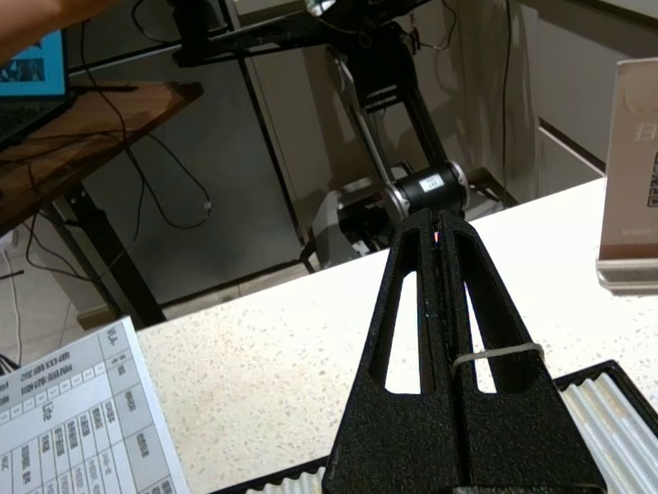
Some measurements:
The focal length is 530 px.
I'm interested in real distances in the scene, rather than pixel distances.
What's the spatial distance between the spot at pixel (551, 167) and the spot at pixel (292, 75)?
That's roughly 0.79m.
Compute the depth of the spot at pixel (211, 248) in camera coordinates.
About 1.78m.
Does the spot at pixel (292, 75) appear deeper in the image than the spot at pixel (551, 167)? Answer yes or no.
Yes.
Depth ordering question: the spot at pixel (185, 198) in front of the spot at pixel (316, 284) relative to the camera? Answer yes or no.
No.
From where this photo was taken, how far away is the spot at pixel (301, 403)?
Roughly 0.35m from the viewpoint.
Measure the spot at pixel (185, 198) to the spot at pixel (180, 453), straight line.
I get 1.37m.
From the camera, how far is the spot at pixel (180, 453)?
I'd estimate 0.34m.
